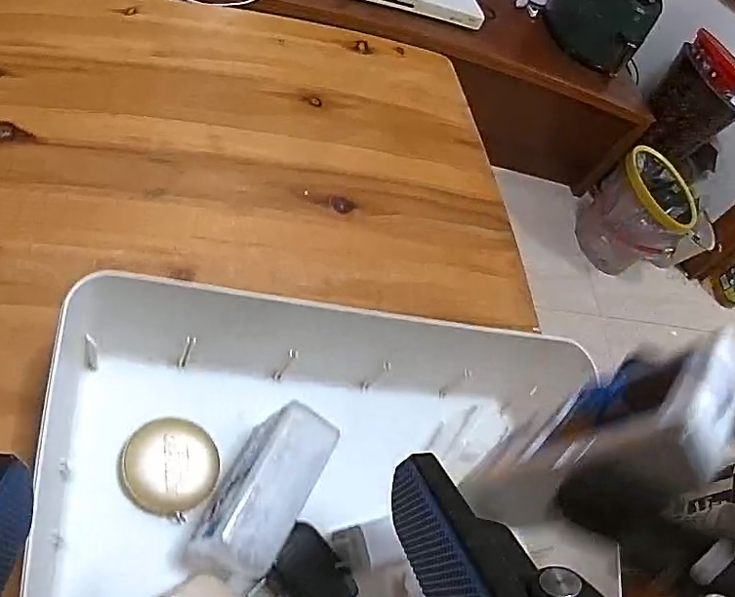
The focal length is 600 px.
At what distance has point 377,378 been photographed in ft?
1.161

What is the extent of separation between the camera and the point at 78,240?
33.3 cm

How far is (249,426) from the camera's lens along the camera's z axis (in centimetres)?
32.4

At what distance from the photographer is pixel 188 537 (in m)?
0.281

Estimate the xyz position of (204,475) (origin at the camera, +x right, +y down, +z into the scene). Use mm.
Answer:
(-81, 91, 289)

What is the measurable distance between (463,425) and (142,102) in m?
0.321

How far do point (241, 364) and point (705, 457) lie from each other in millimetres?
255

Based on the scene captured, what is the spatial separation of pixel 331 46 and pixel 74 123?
25.7 cm

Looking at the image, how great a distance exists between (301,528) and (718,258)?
6.016 feet

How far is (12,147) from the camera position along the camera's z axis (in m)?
0.342

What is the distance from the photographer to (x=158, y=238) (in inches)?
14.05

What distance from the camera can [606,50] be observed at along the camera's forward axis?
130.7 cm

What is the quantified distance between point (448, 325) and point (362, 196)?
16.5cm

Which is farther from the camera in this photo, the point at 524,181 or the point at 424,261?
the point at 524,181

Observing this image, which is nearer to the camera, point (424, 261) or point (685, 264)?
point (424, 261)

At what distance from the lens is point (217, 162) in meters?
0.405

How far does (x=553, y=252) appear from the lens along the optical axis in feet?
4.911

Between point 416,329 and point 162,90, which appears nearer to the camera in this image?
point 416,329

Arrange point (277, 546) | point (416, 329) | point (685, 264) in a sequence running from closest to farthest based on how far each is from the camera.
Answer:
point (277, 546), point (416, 329), point (685, 264)

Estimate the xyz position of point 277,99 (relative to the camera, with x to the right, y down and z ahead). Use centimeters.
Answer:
(-6.7, -16.1, 46.1)

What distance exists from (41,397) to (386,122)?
0.354 meters

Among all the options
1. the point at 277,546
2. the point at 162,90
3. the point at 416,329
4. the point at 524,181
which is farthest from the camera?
the point at 524,181

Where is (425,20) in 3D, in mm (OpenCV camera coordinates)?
(145, -562, 1143)
